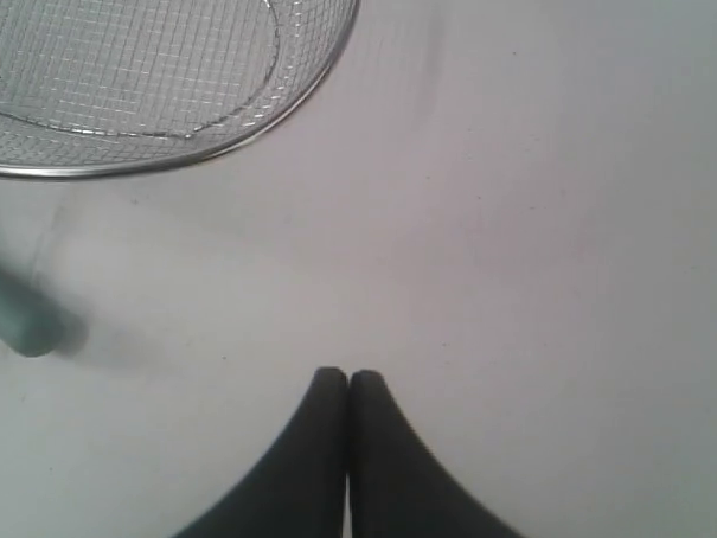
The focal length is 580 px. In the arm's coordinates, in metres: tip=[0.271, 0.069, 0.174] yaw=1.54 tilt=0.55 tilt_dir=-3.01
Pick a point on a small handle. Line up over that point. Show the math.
Small handle: pixel (15, 313)
Where the gripper would land: (371, 385)
Error right in the image: about -0.175 m
Error up in the image: about 0.032 m
Image right, in the arm's axes = (cos(yaw), sin(yaw)) = (cos(1.54), sin(1.54)) = (0.031, 1.000)
Image up, in the arm's axes = (-sin(yaw), cos(yaw)) = (-1.000, 0.031)
Move = error right * image right + error up * image up = -0.175 * (0.031, 1.000) + 0.032 * (-1.000, 0.031) = (-0.037, -0.174) m
New position = tip + move = (0.271, 0.069) + (-0.037, -0.174) = (0.234, -0.105) m
Distance to move = sqrt((-0.037)^2 + (-0.174)^2) = 0.178 m
Lined up already (within 0.02 m)? 0.178 >= 0.02, so no
